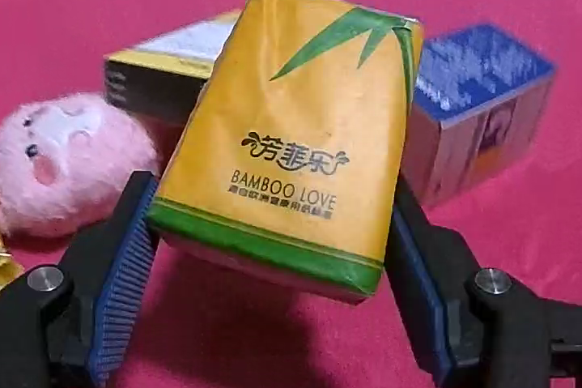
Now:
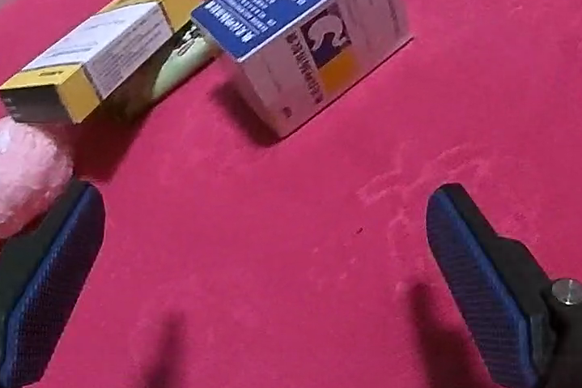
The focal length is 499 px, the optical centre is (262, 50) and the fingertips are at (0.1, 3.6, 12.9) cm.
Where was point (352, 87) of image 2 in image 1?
[486, 180]
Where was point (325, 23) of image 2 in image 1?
[502, 115]
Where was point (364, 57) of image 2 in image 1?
[504, 156]
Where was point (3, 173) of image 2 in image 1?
[86, 160]
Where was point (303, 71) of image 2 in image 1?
[469, 152]
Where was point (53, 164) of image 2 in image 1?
[146, 168]
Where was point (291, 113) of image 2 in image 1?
[439, 189]
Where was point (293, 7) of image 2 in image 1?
[484, 92]
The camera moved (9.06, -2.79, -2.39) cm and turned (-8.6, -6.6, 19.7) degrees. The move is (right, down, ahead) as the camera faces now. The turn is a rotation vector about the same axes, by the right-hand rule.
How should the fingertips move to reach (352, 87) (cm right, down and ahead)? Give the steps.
Match in image 1: (486, 180)
Lens distortion: too large to triangulate
Depth ≈ 21.9 cm
Right of the camera = (x − centre x) × depth ÷ focal length = (352 − 262) × 21.9 ÷ 499 = 3.9 cm
Down from the camera = (y − centre y) × depth ÷ focal length = (87 − 50) × 21.9 ÷ 499 = 1.6 cm
From the fingertips = (right, down, depth) − fingertips = (3.9, 1.6, 21.9) − (0.1, 3.6, 12.9) = (3.8, -2.0, 9.0) cm
Between the fingers? no
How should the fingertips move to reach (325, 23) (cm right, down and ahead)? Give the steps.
Match in image 1: (502, 115)
Lens distortion: too large to triangulate
Depth ≈ 19.3 cm
Right of the camera = (x − centre x) × depth ÷ focal length = (325 − 262) × 19.3 ÷ 499 = 2.4 cm
Down from the camera = (y − centre y) × depth ÷ focal length = (23 − 50) × 19.3 ÷ 499 = -1.0 cm
From the fingertips = (right, down, depth) − fingertips = (2.4, -1.0, 19.3) − (0.1, 3.6, 12.9) = (2.3, -4.6, 6.4) cm
Between the fingers? no
